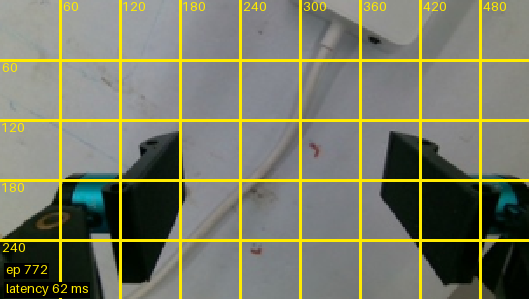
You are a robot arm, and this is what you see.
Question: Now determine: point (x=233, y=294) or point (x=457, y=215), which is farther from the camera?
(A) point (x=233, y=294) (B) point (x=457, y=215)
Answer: A

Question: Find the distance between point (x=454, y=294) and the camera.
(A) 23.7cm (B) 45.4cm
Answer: A

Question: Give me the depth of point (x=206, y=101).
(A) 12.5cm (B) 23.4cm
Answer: B

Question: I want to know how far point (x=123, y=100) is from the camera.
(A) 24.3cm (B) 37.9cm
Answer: A

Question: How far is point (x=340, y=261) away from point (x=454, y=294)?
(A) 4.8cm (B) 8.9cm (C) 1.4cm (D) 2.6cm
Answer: B

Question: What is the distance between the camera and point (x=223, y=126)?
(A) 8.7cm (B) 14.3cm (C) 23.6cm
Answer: C

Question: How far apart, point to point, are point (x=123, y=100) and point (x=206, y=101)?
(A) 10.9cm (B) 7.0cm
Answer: B

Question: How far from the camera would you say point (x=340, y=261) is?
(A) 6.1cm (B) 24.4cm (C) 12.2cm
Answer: B

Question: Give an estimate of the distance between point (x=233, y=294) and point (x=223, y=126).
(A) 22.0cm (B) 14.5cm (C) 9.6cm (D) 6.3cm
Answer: B

